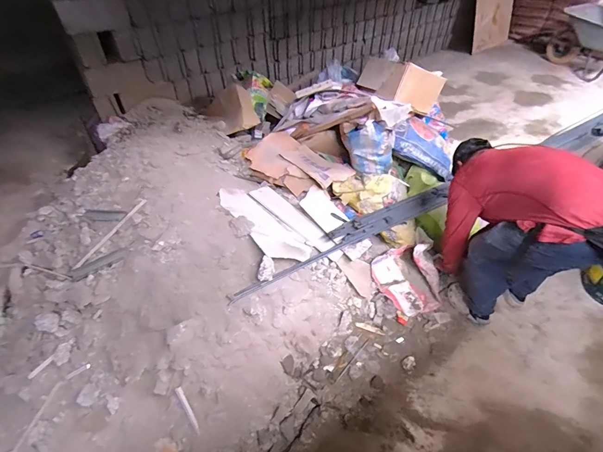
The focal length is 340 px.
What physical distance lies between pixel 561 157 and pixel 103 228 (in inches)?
72.78

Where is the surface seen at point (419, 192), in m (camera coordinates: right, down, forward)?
(0.712, -0.200, 2.035)

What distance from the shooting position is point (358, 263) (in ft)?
5.93

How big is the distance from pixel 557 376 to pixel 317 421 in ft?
3.53

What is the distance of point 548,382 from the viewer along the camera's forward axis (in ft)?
4.82

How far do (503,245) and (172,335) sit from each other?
1293mm

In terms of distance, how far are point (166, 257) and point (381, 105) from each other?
50.14 inches

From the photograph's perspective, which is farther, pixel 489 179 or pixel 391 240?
pixel 391 240

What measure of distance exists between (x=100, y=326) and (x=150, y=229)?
16.44 inches

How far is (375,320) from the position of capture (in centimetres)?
166.9

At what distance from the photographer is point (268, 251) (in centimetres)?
146.1

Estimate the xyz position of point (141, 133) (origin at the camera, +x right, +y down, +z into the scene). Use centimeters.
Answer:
(-100.3, -58.1, 211.8)

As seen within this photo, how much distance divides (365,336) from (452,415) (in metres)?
0.47

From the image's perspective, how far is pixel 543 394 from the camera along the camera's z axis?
1426mm

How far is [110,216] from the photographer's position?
1.54m

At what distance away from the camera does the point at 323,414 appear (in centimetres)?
141.2

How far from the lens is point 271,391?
4.625 feet

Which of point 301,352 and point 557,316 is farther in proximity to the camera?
point 557,316

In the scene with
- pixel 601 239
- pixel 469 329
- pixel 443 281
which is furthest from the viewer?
pixel 443 281

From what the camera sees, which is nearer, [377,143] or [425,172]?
[377,143]

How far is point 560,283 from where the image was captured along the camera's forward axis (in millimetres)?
1803

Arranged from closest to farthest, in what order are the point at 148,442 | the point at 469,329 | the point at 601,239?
the point at 601,239, the point at 148,442, the point at 469,329

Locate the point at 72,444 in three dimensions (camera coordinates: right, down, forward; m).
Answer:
(-0.841, 0.804, 1.238)
